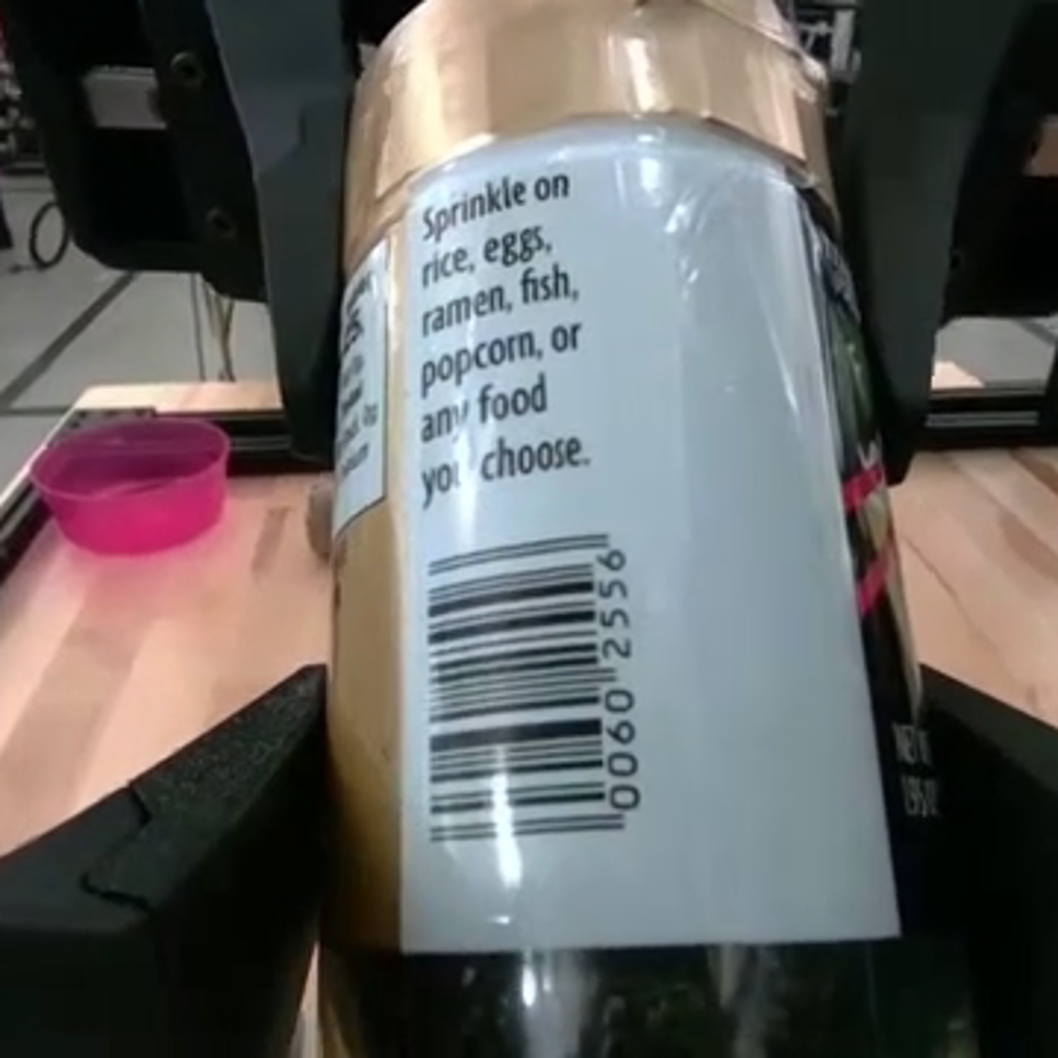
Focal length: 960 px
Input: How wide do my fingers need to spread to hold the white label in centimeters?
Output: About 3.7 cm.
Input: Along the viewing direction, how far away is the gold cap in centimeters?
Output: 9.5 cm from the camera.
